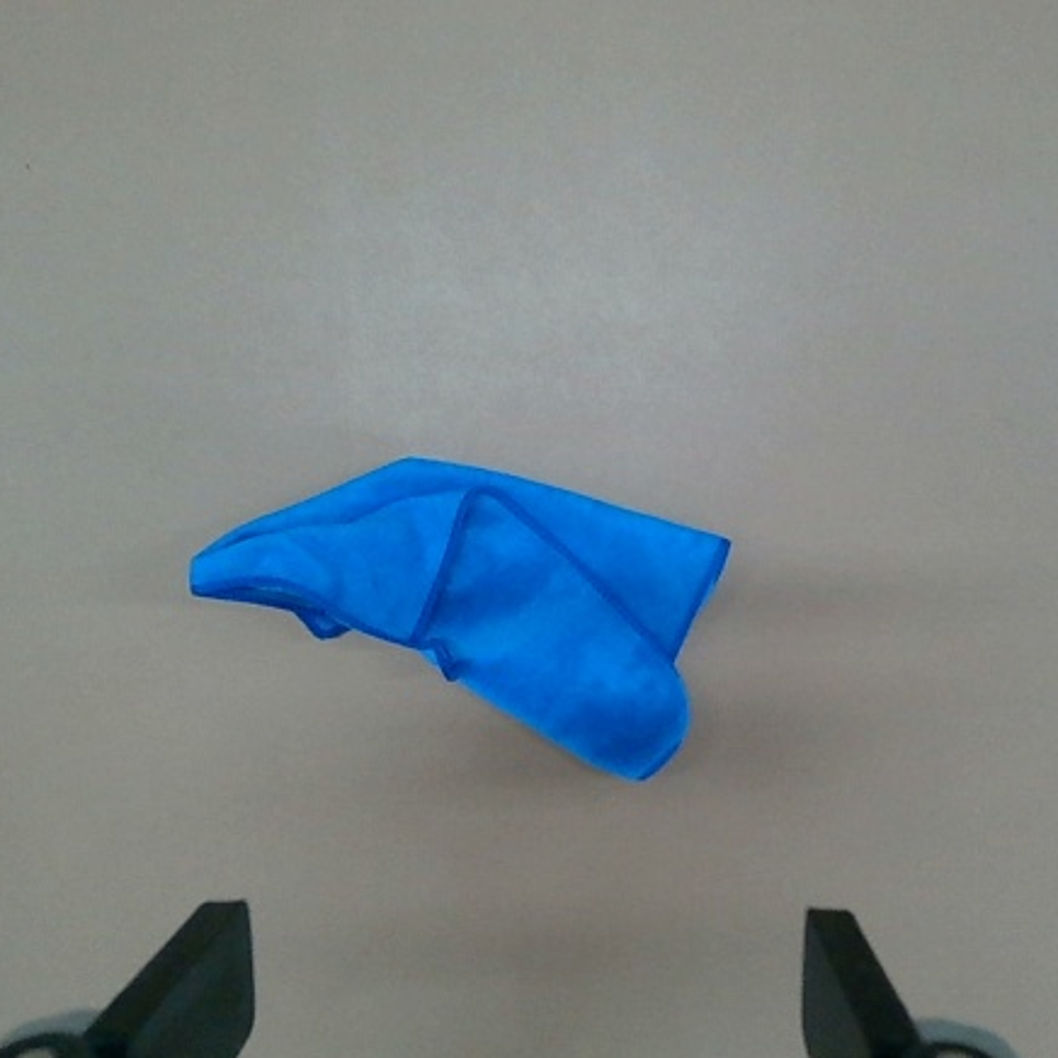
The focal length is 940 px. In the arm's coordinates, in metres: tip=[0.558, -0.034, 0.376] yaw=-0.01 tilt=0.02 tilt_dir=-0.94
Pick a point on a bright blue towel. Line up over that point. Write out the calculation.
Bright blue towel: pixel (552, 600)
Going straight down, the gripper lands at: (563, 603)
Offset right in the picture ≈ -0.006 m
Offset up in the picture ≈ 0.002 m
Picture right, in the arm's axes = (cos(yaw), sin(yaw)) = (cos(-0.01), sin(-0.01)) = (1.000, -0.010)
Picture up, in the arm's axes = (-sin(yaw), cos(yaw)) = (0.010, 1.000)
Move = offset right * picture right + offset up * picture up = -0.006 * (1.000, -0.010) + 0.002 * (0.010, 1.000) = (-0.006, 0.002) m
Target = tip + move = (0.558, -0.034) + (-0.006, 0.002) = (0.552, -0.032) m
Length of the move = sqrt((-0.006)^2 + 0.002^2) = 0.006 m
Already lined up (within 0.02 m)? 0.006 < 0.02, so yes
